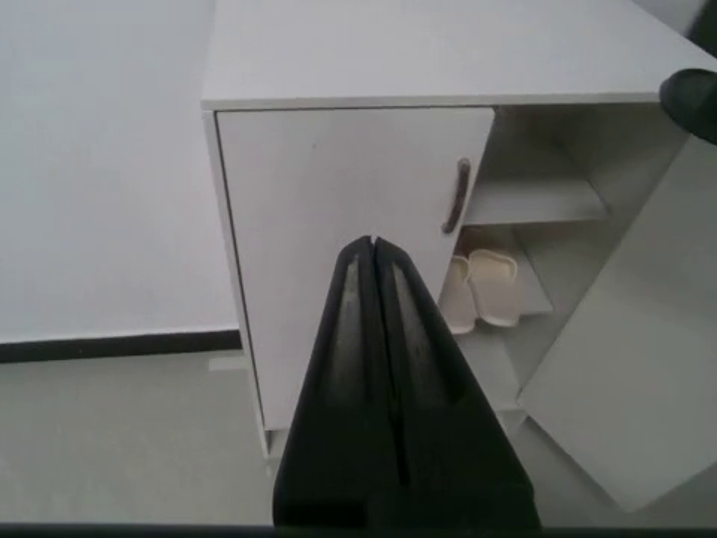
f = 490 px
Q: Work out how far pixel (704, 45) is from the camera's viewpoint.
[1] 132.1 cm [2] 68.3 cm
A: [2] 68.3 cm
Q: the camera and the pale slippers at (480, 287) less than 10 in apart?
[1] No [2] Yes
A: [1] No
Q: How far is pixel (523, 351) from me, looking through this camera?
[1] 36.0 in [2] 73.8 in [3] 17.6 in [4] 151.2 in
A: [1] 36.0 in
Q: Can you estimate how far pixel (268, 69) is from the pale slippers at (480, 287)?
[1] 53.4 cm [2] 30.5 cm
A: [1] 53.4 cm
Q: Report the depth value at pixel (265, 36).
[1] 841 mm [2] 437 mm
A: [2] 437 mm
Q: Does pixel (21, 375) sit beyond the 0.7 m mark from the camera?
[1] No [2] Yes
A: [2] Yes
